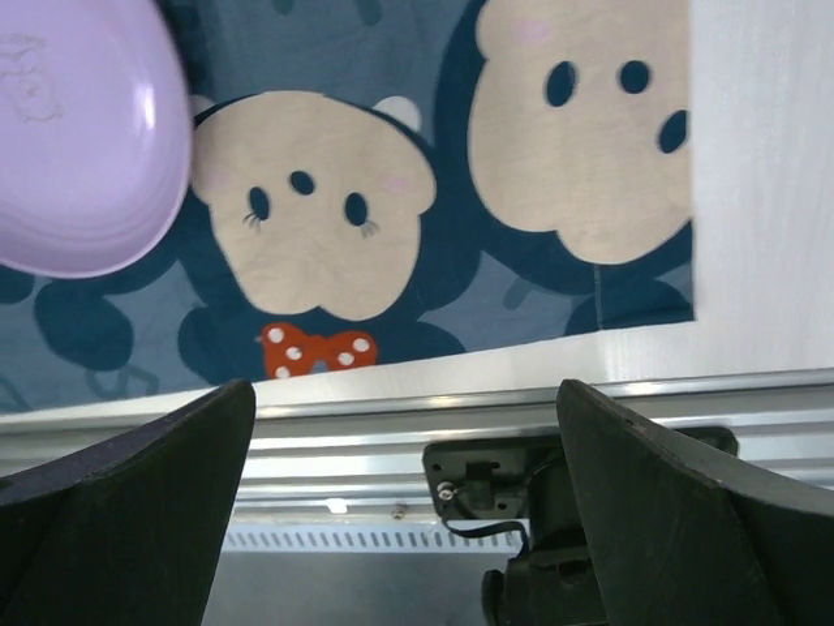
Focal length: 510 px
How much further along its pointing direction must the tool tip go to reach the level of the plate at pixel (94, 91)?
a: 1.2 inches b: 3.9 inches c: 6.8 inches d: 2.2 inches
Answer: c: 6.8 inches
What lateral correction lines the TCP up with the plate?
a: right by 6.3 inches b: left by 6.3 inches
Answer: b: left by 6.3 inches
